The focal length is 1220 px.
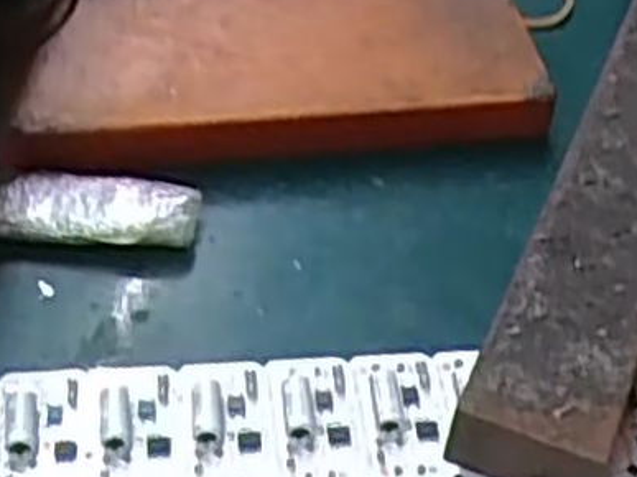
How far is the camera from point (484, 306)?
302 mm

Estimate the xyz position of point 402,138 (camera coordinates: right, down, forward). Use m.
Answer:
(0.023, -0.027, 0.332)

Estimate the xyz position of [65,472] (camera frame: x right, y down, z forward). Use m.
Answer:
(-0.054, 0.050, 0.259)

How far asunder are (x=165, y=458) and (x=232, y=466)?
1.5cm

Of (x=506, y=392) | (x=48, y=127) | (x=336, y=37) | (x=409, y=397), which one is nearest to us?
(x=506, y=392)

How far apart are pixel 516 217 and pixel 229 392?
0.094 meters

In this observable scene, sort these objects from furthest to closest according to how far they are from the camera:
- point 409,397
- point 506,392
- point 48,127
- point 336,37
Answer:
point 336,37
point 48,127
point 409,397
point 506,392

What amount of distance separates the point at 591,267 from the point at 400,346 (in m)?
0.048

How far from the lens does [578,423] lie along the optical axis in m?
0.246

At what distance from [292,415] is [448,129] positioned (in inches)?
4.08

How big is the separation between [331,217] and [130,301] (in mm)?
59

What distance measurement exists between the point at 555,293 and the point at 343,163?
80mm

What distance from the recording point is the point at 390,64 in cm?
33.3

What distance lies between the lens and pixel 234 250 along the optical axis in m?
0.305

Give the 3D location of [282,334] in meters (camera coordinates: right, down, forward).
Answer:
(-0.009, 0.023, 0.288)

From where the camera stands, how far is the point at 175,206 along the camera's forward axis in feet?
0.982

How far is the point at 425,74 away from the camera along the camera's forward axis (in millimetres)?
330

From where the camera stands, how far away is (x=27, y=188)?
0.304 meters

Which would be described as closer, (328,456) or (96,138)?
(328,456)

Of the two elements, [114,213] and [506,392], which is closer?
[506,392]

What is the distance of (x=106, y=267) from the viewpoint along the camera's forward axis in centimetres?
29.9

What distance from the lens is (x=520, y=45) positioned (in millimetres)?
346
